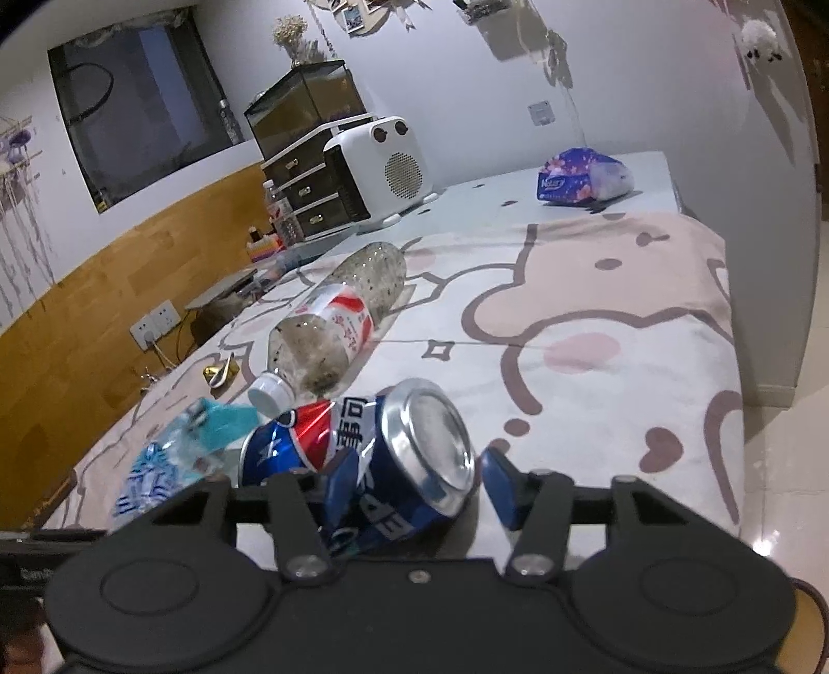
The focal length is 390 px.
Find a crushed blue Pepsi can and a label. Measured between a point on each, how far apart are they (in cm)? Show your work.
Crushed blue Pepsi can: pixel (410, 438), depth ~ 12.5 cm
Label: pixel (338, 305), depth ~ 30.4 cm
Offset across the image ~ 9.5 cm
Depth offset = 30.4 - 12.5 = 17.9 cm
Distance = sqrt(offset across the image**2 + depth offset**2) = sqrt(9.5**2 + 17.9**2) = 20.3 cm
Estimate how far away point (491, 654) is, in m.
0.038
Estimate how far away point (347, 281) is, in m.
0.332
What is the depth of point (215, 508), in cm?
7.2
